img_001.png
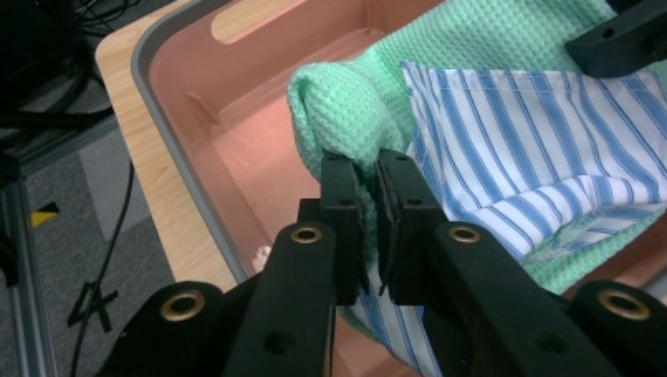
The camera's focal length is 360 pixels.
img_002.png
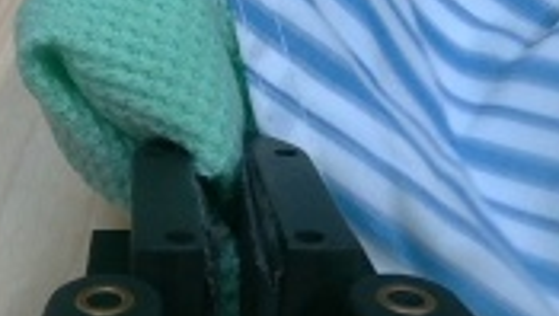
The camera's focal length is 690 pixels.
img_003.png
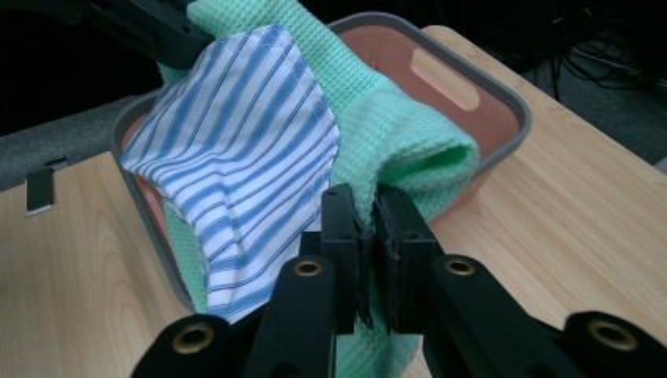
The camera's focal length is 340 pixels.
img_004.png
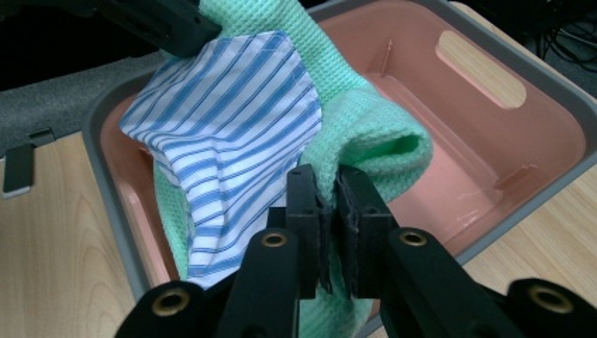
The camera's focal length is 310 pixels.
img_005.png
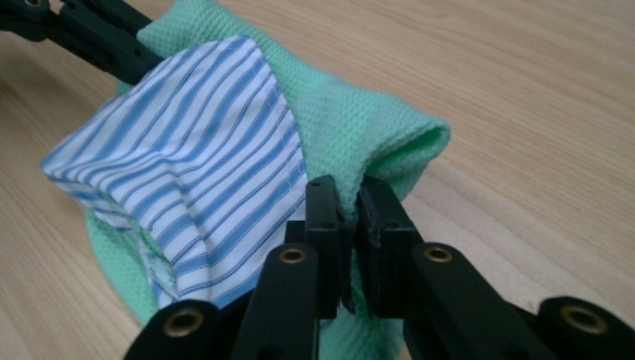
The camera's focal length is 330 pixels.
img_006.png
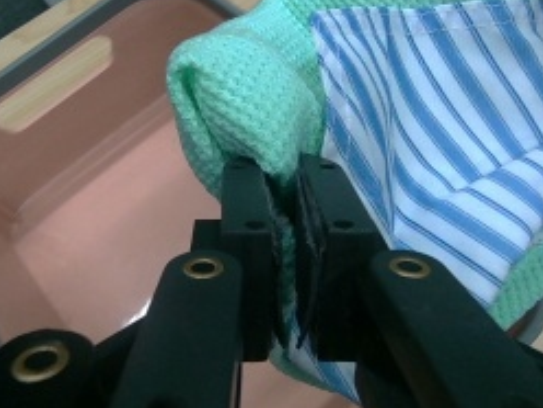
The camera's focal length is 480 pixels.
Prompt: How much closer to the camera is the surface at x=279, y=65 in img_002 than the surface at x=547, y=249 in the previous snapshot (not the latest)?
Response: 3.7 cm.

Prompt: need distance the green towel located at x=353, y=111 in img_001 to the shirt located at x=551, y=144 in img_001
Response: 6.6 cm.

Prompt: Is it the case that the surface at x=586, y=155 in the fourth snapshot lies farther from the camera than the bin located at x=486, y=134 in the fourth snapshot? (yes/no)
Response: No.

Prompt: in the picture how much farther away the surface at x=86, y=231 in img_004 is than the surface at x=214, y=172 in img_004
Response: 11.0 cm.

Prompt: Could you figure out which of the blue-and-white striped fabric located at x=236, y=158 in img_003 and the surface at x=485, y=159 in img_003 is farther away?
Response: The surface at x=485, y=159 in img_003.

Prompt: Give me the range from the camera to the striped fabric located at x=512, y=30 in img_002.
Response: 13.7 cm.

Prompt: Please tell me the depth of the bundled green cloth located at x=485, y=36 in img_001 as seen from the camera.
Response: 12.3 cm.

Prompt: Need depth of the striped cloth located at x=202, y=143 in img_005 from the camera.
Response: 13.8 cm.

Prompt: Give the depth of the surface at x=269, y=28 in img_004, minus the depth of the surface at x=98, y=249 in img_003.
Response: -16.3 cm.

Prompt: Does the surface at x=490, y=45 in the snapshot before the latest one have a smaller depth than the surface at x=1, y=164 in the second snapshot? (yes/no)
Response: No.

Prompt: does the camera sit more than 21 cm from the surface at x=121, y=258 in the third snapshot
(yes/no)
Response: Yes.

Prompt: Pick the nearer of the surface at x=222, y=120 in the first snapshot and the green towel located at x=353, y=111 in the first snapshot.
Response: The green towel located at x=353, y=111 in the first snapshot.

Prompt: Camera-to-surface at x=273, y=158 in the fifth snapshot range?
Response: 12.7 cm.

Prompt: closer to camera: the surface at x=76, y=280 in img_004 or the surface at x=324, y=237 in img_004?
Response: The surface at x=324, y=237 in img_004.

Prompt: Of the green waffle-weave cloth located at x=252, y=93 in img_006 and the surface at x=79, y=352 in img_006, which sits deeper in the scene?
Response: The green waffle-weave cloth located at x=252, y=93 in img_006.

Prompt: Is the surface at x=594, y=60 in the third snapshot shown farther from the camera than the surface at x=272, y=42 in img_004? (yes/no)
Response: Yes.

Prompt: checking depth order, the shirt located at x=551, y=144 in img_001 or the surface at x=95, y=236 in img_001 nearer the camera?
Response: The shirt located at x=551, y=144 in img_001.

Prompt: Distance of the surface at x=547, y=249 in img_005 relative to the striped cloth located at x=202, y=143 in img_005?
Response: 15.3 cm.

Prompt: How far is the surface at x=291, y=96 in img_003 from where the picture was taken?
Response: 13.6 cm.

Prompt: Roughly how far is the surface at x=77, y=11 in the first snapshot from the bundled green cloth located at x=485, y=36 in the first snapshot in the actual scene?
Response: 182.8 cm.

